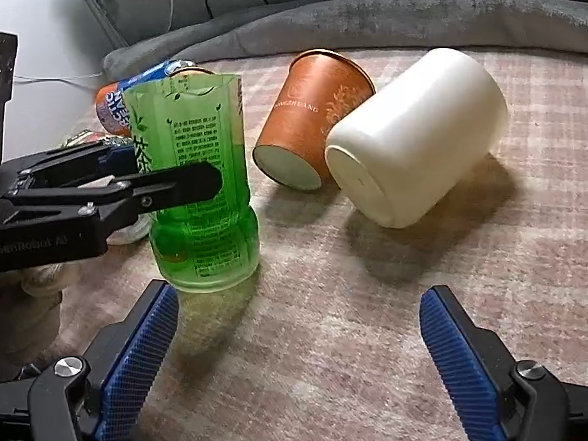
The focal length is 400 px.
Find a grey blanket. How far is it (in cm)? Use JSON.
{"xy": [418, 16], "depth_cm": 34.5}
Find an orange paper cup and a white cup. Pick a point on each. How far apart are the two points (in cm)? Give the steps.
Orange paper cup: at (326, 83), depth ≈ 26.1 cm
White cup: at (422, 132), depth ≈ 19.1 cm
Difference in the image plane ≈ 6.1 cm
Depth difference = 26.1 − 19.1 = 7.0 cm
Distance = √(difference in the image plane² + depth difference²) = √(6.1² + 7.0²) = 9.3 cm
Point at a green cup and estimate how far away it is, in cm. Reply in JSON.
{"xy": [188, 117], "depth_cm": 17.0}
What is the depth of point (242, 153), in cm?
19.8
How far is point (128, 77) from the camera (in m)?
0.593
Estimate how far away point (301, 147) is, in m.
0.245
